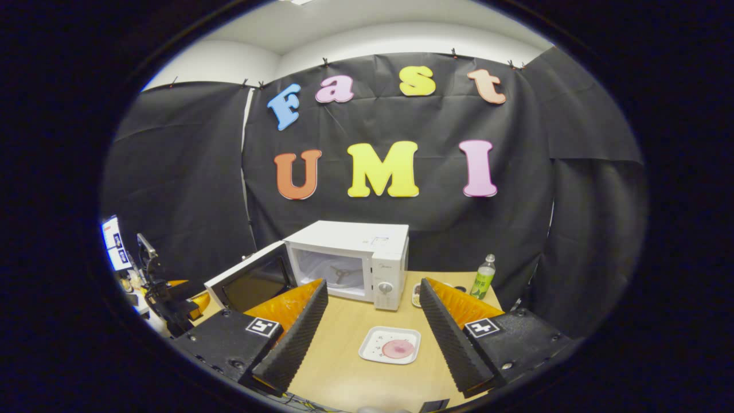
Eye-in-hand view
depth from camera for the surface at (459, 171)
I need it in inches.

approximately 30.6 inches

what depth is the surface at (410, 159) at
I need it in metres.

approximately 0.847 metres

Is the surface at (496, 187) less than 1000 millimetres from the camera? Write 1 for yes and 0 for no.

1

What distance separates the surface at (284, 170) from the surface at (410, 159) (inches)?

approximately 28.4 inches

